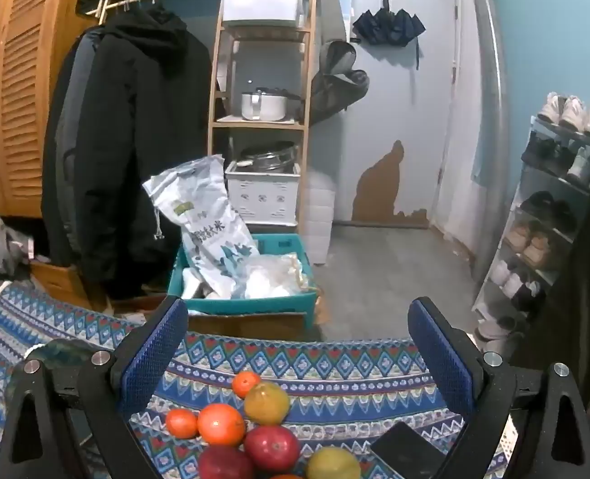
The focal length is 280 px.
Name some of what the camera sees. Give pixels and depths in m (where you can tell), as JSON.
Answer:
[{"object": "yellow pear", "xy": [334, 471]}, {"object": "small orange", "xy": [245, 384], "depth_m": 0.363}, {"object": "black phone", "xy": [410, 451], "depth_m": 0.291}, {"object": "apples", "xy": [271, 448], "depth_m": 0.268}, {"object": "tabletop", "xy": [356, 365], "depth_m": 0.434}]

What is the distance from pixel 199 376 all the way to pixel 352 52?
0.938 meters

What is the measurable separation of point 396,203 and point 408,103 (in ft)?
2.141

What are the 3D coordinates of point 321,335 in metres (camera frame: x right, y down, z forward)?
(0.095, 0.351, 0.974)

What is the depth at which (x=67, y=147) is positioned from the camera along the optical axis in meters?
0.514

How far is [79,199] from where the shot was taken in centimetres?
53.5

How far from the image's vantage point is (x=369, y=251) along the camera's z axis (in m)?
1.536

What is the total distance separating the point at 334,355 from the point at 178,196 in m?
0.473

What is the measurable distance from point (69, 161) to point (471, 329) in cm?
152.4

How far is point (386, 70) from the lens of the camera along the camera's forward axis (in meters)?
1.335

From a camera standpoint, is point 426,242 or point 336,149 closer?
point 336,149

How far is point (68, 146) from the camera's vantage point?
1.686 ft

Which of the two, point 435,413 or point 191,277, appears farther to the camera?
point 191,277

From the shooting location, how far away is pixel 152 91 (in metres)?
0.590

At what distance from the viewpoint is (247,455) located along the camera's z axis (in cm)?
26.7

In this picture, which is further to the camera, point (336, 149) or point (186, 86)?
point (336, 149)

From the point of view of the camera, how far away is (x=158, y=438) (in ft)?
0.918

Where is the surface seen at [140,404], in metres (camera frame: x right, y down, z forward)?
(-0.047, 0.051, 0.066)
